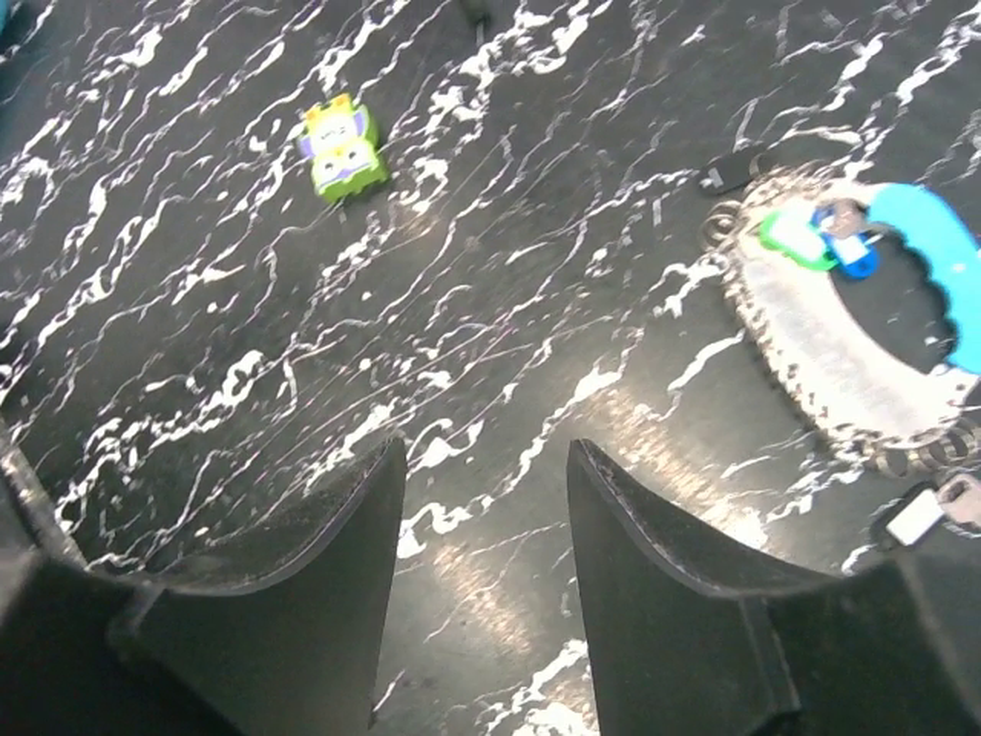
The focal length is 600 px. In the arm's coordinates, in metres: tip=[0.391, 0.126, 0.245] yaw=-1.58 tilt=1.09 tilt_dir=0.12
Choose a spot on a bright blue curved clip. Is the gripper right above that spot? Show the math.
Bright blue curved clip: at (911, 210)
Where the gripper would land: (573, 484)
Gap right in the image ≈ 0.199 m
Gap up in the image ≈ 0.152 m
Image right, in the arm's axes = (cos(yaw), sin(yaw)) = (cos(-1.58), sin(-1.58)) = (-0.009, -1.000)
Image up, in the arm's axes = (-sin(yaw), cos(yaw)) = (1.000, -0.009)
Move = gap right × image right + gap up × image up = 0.199 × (-0.009, -1.000) + 0.152 × (1.000, -0.009) = (0.150, -0.200) m
Target = tip + move = (0.391, 0.126) + (0.150, -0.200) = (0.541, -0.074) m
Length of the move = √(0.150² + (-0.200)²) = 0.250 m
Lined up (within 0.02 m)? 0.250 ≥ 0.02, so no
